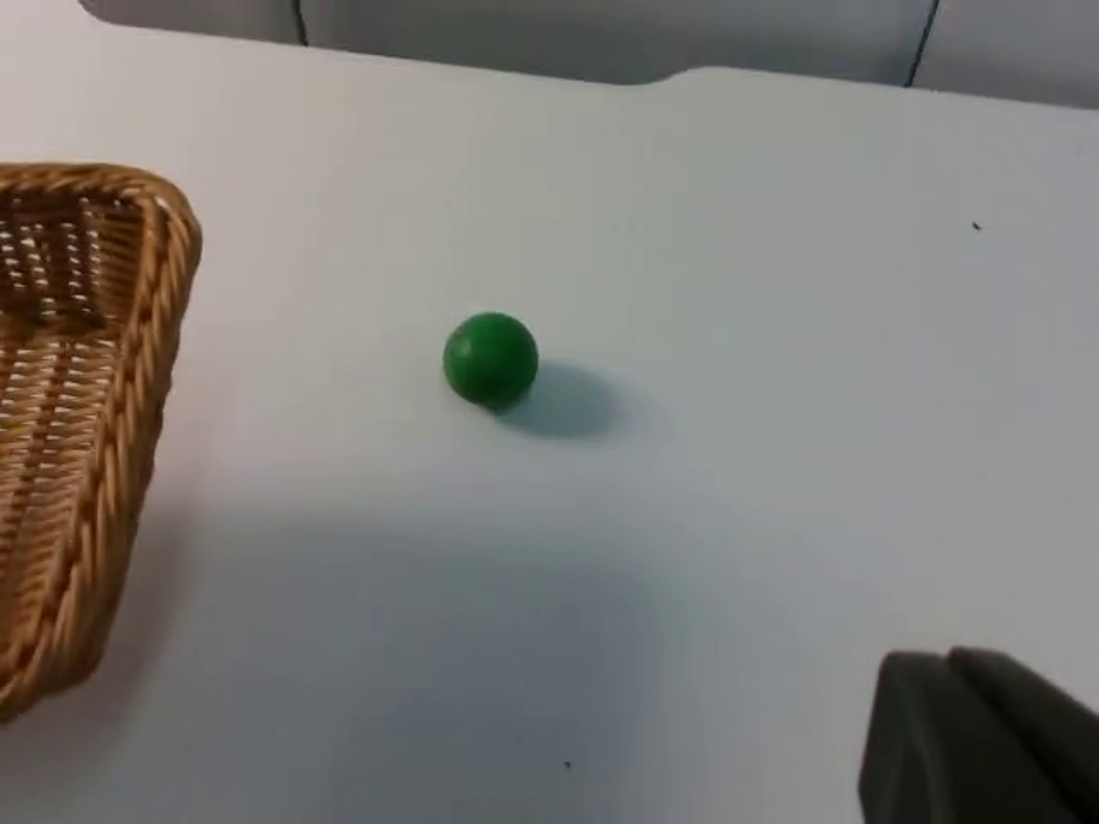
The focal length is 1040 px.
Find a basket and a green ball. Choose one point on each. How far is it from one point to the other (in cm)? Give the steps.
Basket: pixel (100, 241), depth ≈ 43.2 cm
Green ball: pixel (490, 356), depth ≈ 46.7 cm
Difference in the image plane ≈ 16.3 cm
Depth difference = 46.7 − 43.2 = 3.5 cm
Distance = √(difference in the image plane² + depth difference²) = √(16.3² + 3.5²) = 16.7 cm
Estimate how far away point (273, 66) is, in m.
0.653
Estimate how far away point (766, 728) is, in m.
0.401
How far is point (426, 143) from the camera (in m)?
0.609
